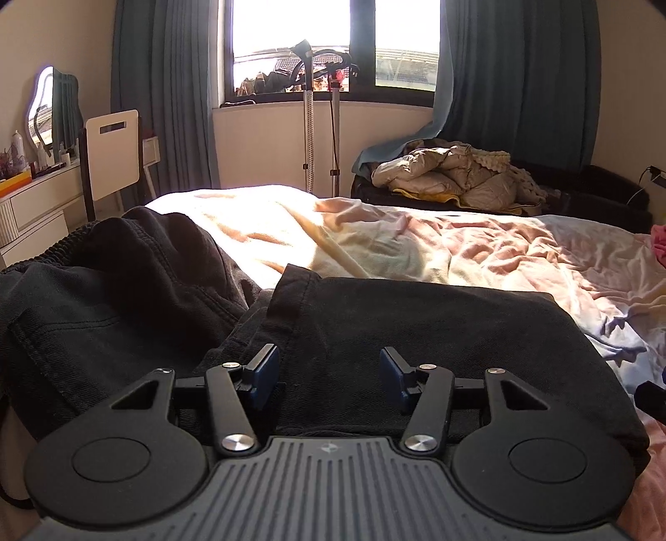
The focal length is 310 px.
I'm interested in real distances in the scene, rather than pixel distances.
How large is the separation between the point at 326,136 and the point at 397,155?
0.381 metres

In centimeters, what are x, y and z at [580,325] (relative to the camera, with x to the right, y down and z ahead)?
(33.7, 6.3, 31.6)

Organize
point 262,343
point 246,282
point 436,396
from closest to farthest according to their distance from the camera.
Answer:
point 436,396, point 262,343, point 246,282

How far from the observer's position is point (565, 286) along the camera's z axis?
15.64 inches

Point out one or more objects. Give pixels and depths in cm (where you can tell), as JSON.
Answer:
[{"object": "garment steamer stand", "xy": [310, 124]}, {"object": "elastic waistband", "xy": [66, 251], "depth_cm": 24.4}, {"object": "white chair", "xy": [112, 153], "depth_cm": 98.4}, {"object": "window", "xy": [333, 45]}, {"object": "bed", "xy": [478, 246], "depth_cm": 48.3}, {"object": "black trousers", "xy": [416, 333], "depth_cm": 23.9}]

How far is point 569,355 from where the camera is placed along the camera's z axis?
0.674 ft

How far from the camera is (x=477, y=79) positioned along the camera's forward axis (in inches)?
50.79

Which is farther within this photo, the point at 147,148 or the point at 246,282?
the point at 147,148

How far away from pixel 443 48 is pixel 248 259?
1590 mm

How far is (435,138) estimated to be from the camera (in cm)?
140.7

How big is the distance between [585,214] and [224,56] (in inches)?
81.85

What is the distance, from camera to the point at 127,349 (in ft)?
0.612

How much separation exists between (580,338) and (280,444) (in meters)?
0.302

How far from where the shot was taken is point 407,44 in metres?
1.399

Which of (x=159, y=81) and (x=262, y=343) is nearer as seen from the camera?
(x=262, y=343)

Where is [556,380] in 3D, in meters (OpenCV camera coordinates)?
(0.175, 0.079, 0.185)

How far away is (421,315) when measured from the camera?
0.846 feet

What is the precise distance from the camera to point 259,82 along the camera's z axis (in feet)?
5.328
